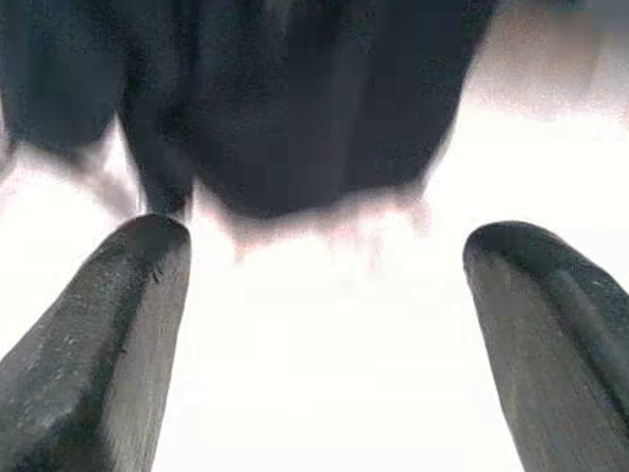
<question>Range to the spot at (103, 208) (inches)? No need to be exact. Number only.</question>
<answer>37</answer>
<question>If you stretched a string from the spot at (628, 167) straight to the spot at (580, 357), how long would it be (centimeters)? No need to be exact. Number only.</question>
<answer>97</answer>
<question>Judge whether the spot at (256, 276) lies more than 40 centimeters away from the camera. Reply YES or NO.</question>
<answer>YES.</answer>
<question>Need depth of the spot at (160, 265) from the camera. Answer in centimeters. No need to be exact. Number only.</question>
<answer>8</answer>
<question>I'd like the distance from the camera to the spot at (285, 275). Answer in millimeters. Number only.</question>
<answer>854</answer>
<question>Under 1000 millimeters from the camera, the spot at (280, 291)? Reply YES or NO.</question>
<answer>YES.</answer>
